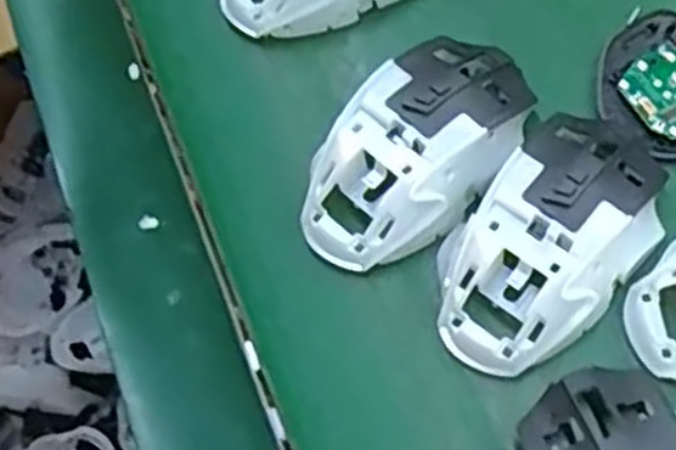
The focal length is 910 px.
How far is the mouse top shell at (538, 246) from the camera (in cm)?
36.3
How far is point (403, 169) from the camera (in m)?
0.36
